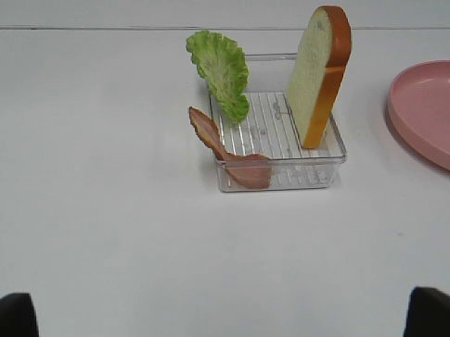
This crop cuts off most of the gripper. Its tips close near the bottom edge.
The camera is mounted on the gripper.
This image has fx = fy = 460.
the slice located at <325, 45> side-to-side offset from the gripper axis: 110 millimeters to the right
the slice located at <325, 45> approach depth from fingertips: 381 millimeters
